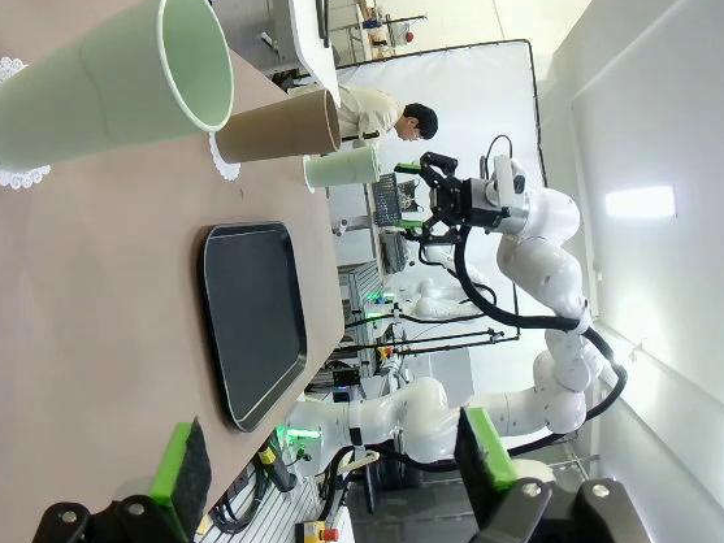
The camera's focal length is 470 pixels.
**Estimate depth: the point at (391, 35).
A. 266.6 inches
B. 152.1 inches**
B

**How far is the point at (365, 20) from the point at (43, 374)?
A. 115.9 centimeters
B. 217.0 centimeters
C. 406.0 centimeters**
C

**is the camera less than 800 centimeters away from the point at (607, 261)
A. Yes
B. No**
A

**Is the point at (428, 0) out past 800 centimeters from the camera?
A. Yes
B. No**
B

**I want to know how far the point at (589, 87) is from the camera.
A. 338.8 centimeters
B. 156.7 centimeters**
A

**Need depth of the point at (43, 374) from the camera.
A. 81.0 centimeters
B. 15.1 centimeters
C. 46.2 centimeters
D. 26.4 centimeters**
D

